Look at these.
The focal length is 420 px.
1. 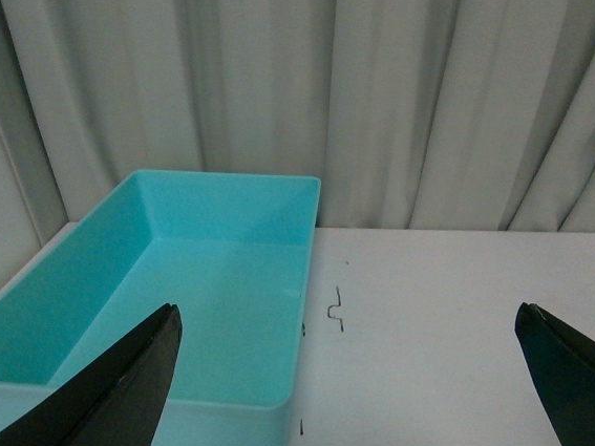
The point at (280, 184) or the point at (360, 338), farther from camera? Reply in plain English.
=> Looks like the point at (280, 184).
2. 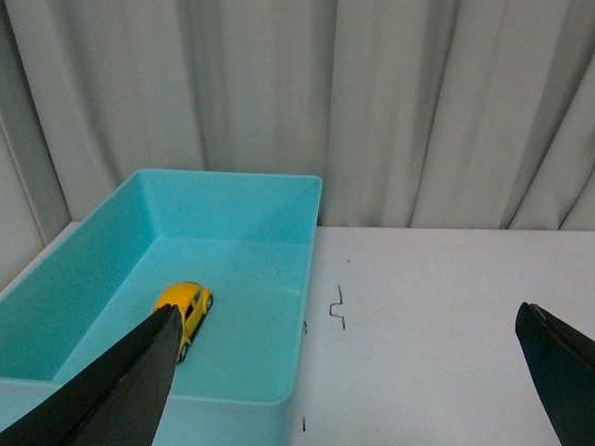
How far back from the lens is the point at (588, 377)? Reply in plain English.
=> It's 7.8 centimetres away.
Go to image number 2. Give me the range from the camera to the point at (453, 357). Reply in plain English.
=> The point at (453, 357) sits about 40.6 centimetres away.
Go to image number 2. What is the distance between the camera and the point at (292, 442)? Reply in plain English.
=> About 33.3 centimetres from the camera.
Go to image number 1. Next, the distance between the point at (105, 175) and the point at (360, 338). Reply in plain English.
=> That's roughly 39.5 centimetres.
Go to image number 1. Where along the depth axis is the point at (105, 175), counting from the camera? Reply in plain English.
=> About 56.5 centimetres.
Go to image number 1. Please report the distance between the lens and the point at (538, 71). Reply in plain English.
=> Estimated at 45.5 centimetres.
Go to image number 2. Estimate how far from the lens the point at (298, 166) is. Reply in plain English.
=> It's 54.6 centimetres away.
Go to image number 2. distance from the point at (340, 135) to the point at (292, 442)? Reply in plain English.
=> Estimated: 33.9 centimetres.
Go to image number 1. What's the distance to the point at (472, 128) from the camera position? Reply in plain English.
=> Close to 49.7 centimetres.
